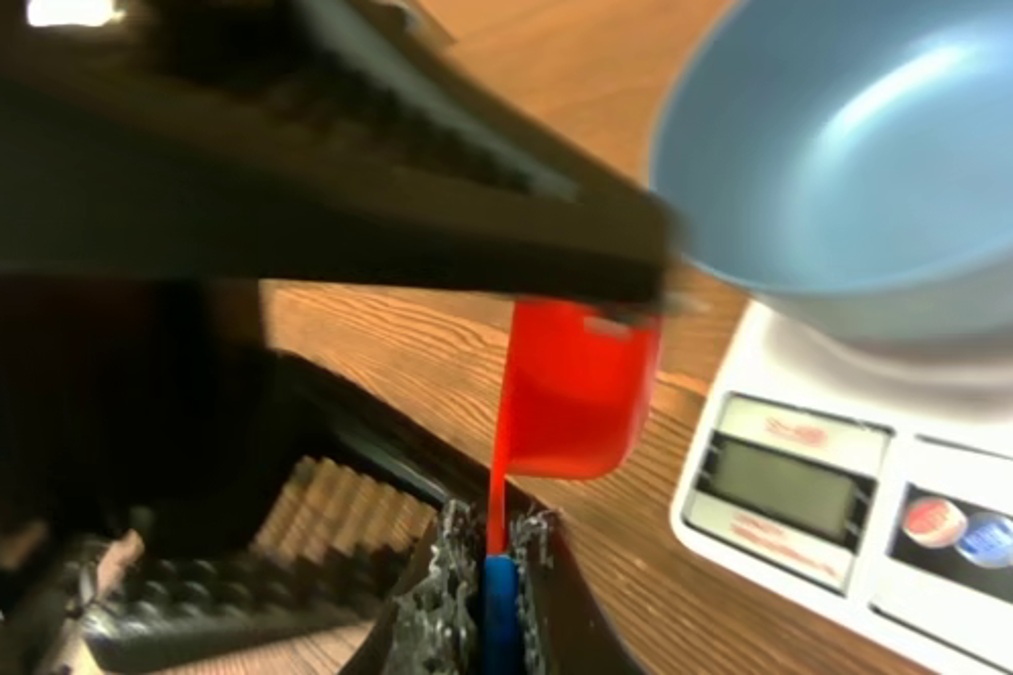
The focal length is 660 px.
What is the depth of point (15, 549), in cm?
9.3
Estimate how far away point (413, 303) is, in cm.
55.5
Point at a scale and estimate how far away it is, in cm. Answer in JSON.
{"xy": [928, 491], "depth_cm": 19.7}
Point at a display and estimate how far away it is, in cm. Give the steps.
Position in the image: (769, 482)
Endpoints: (717, 468), (851, 510)
Size in pixels = sqrt((851 - 717)**2 + (510 - 468)**2) = 140 px
Actual size ~ 5.0 cm
Depth = focal length * actual size / size in pixels = 660 * 5.0 / 140 = 23.6 cm
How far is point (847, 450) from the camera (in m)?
0.219
